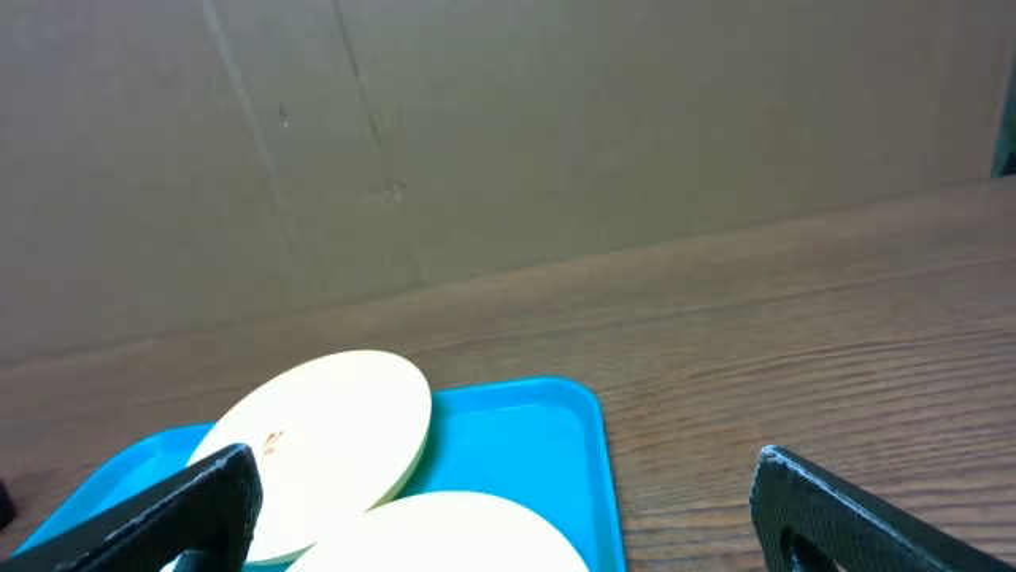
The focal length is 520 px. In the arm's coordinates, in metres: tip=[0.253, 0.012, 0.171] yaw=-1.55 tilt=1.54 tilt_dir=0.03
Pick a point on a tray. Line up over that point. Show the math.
Tray: pixel (516, 444)
Where the gripper would land: below the picture
Error right in the picture ≈ -0.035 m
Error up in the picture ≈ 0.203 m
Picture right, in the arm's axes = (cos(yaw), sin(yaw)) = (cos(-1.55), sin(-1.55)) = (0.021, -1.000)
Picture up, in the arm's axes = (-sin(yaw), cos(yaw)) = (1.000, 0.021)
Move = error right × picture right + error up × picture up = -0.035 × (0.021, -1.000) + 0.203 × (1.000, 0.021) = (0.202, 0.039) m
Goal = tip + move = (0.253, 0.012) + (0.202, 0.039) = (0.455, 0.051) m
Length of the move = √(0.202² + 0.039²) = 0.206 m
Lined up to begin with (within 0.02 m)? 0.206 ≥ 0.02, so no
